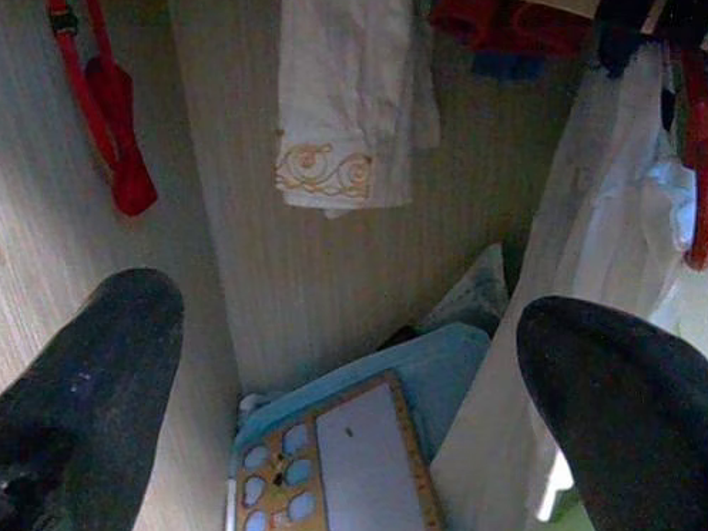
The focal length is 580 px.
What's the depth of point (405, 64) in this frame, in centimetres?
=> I'd estimate 34.0 cm.
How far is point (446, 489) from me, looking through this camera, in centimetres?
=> Close to 49.4 cm.
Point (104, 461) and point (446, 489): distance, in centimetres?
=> I get 47.4 cm.
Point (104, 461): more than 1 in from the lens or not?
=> Yes.
